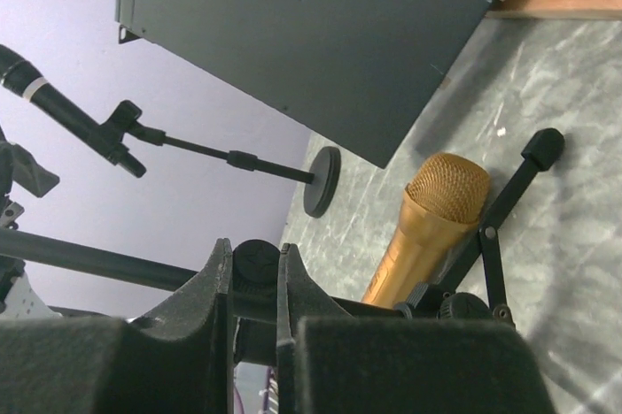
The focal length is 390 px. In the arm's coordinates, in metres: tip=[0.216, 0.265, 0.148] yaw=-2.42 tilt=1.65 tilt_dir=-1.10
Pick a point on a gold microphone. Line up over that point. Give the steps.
Gold microphone: at (445, 195)
Where the gripper would land: (498, 306)
Offset right in the image ≈ 0.008 m (measured in the arm's xy plane; from this camera angle, the point appears left of the landing spot)
Offset up in the image ≈ 0.077 m
Image right, in the arm's axes = (cos(yaw), sin(yaw)) = (cos(-2.42), sin(-2.42)) = (-0.751, -0.661)
Image up, in the arm's axes = (-sin(yaw), cos(yaw)) = (0.661, -0.751)
Move = offset right × image right + offset up × image up = 0.008 × (-0.751, -0.661) + 0.077 × (0.661, -0.751) = (0.045, -0.063) m
Goal = tip + move = (0.216, 0.265) + (0.045, -0.063) = (0.261, 0.202) m
Distance to move = √(0.045² + (-0.063)²) = 0.077 m
Lined up before the move (within 0.02 m)? 0.077 ≥ 0.02, so no
